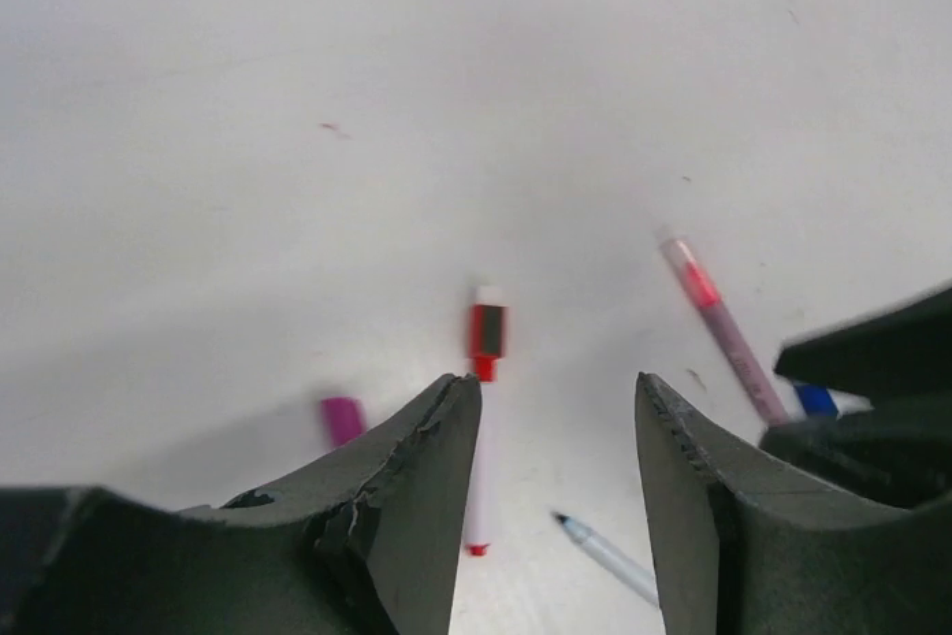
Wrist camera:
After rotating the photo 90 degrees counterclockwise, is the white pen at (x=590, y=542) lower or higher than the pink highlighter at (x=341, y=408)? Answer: higher
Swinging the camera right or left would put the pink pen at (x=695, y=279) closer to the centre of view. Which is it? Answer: right
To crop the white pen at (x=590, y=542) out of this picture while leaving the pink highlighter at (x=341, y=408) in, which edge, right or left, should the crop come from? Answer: right
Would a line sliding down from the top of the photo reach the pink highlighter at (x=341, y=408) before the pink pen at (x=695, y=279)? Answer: no
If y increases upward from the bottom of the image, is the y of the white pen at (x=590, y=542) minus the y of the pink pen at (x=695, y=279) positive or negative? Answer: negative
